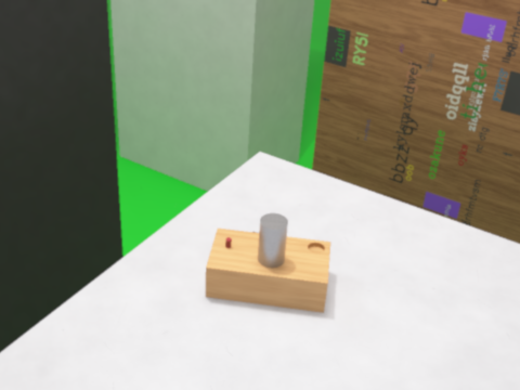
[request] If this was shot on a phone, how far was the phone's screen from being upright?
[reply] around 34°
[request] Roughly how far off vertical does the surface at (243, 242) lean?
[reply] around 90°
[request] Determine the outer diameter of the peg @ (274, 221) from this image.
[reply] around 3.4 cm
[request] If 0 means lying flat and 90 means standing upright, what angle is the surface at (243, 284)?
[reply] around 90°
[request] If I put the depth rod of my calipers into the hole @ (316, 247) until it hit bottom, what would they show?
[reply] around 0.7 cm
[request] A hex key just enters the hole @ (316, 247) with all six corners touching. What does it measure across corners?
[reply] around 2.2 cm
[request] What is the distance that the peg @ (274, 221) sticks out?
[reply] around 5.7 cm
